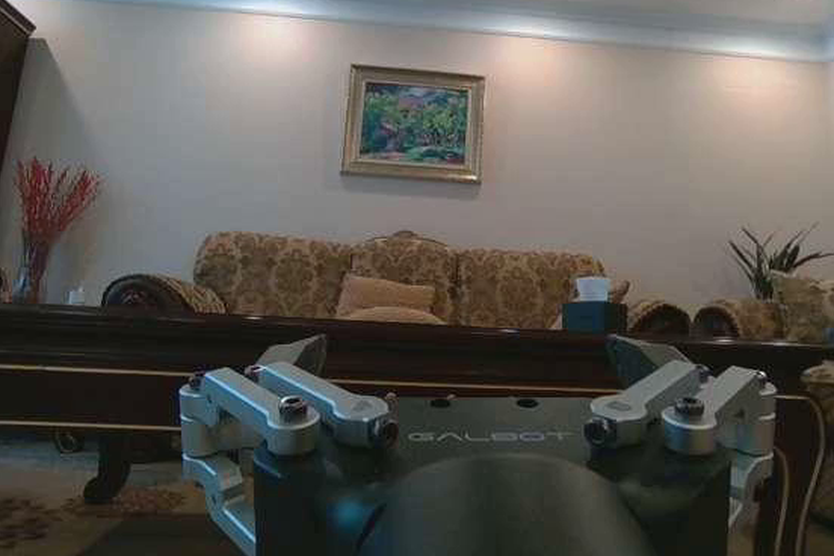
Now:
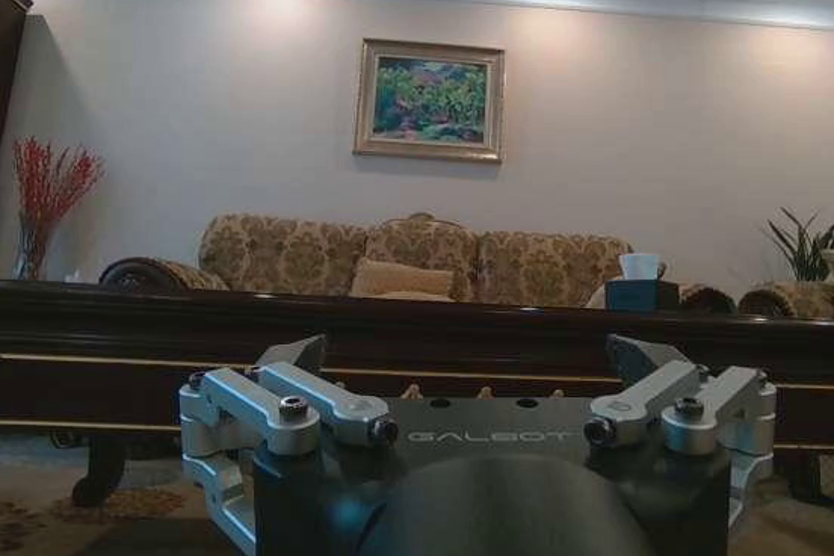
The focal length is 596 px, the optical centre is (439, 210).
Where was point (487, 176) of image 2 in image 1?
[467, 195]
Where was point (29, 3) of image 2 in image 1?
[32, 28]
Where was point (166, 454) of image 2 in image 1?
[167, 458]
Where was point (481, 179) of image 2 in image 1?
[461, 198]
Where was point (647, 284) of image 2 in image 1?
[599, 306]
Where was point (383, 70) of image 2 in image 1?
[369, 94]
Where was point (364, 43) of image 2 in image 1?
[352, 68]
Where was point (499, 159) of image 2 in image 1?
[478, 180]
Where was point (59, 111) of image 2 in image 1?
[60, 131]
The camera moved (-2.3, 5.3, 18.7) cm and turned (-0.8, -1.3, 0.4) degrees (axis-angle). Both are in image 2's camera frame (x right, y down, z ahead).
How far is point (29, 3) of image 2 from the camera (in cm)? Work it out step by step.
Same point in image 1: (32, 28)
Lens distortion: small
With the camera's turn undone = (32, 28) rotated by (0.8, 1.3, -0.4) degrees = (49, 24)
Parallax in y = 24 − 3 = 21 px
Pixels from centre = 24 − 210 = -186 px
Depth = (focal length × move down − pixels from centre × move ahead) ÷ parallax = (596 × 5.3 − (-186) × 18.7) ÷ 21 = (3158.8 − (-3478.2)) ÷ 21 = 6637 ÷ 21 = 316.0 cm
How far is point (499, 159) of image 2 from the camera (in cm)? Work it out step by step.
Same point in image 1: (478, 180)
Lens distortion: small
With the camera's turn undone = (478, 180) rotated by (0.8, 1.3, -0.4) degrees = (491, 171)
Parallax in y = 171 − 159 = 12 px
Pixels from centre = 171 − 210 = -39 px
Depth = (focal length × move down − pixels from centre × move ahead) ÷ parallax = (596 × 5.3 − (-39) × 18.7) ÷ 12 = (3158.8 − (-729.3)) ÷ 12 = 3888.1 ÷ 12 = 324.0 cm
